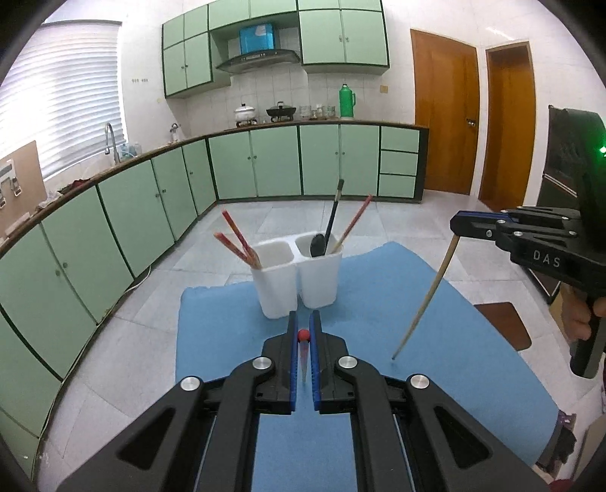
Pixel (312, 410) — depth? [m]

~0.262 m

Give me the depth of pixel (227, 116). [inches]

~88.6 in

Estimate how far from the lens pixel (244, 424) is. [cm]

~4.8 cm

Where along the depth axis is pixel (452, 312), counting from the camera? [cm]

~37.4 cm

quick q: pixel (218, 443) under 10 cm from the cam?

Yes

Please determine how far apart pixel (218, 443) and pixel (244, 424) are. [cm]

~1.0 cm

